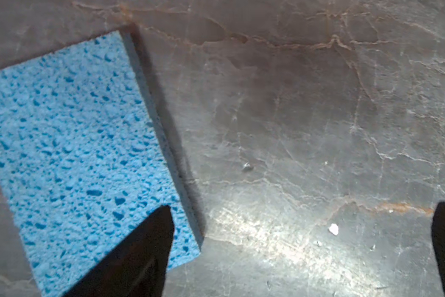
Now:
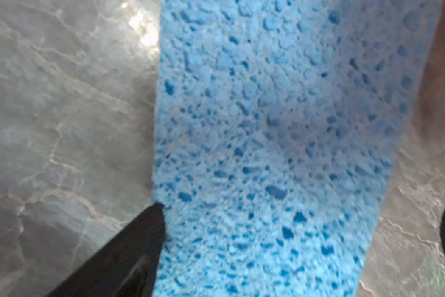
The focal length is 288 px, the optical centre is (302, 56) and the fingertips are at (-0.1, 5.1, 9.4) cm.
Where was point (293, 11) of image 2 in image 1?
[46, 88]
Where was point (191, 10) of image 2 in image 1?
out of view
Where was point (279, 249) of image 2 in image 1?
[120, 230]
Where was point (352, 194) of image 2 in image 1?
[142, 167]
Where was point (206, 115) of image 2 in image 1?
[28, 167]
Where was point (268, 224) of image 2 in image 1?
[103, 216]
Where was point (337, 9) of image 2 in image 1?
[68, 74]
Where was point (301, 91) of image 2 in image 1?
[74, 125]
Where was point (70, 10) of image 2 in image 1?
out of view
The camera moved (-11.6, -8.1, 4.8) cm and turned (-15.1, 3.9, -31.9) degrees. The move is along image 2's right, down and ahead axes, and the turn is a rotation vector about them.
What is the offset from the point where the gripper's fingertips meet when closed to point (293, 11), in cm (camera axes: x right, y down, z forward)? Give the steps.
In image 1: (46, 88)
Lens distortion: small
Corrected for the turn = (46, 88) rotated by (15.1, -3.9, 31.9) degrees = (35, -153)
Parallax in x = 35 - 293 = -258 px
Pixels from centre = 35 - 302 = -267 px
Depth = (focal length * move right - pixels from centre * move ahead) / parallax = (288 * (-11.6) - (-267) * 4.8) / (-258) = (-3340.8 - (-1281.6)) / (-258) = -2059.2 / (-258) = 8.0 cm
Right of the camera = (x - centre x) * depth / focal length = (293 - 302) * 8.0 / 288 = -0.2 cm
Down from the camera = (y - centre y) * depth / focal length = (11 - 56) * 8.0 / 288 = -1.2 cm
Offset = (right, down, depth) - fingertips = (-0.2, -1.2, 8.0) - (-0.1, 5.1, 9.4) = (-0.1, -6.3, -1.4) cm
Would closing now pinch that exact spot? no
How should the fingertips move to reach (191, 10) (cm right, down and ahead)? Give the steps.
In image 1: out of view, so can't triangulate
Depth ≈ 7.6 cm
Right of the camera = (x - centre x) * depth / focal length = (191 - 302) * 7.6 / 288 = -2.9 cm
Down from the camera = (y - centre y) * depth / focal length = (10 - 56) * 7.6 / 288 = -1.2 cm
Offset = (right, down, depth) - fingertips = (-2.9, -1.2, 7.6) - (-0.1, 5.1, 9.4) = (-2.8, -6.3, -1.8) cm
Would closing now pinch that exact spot? no
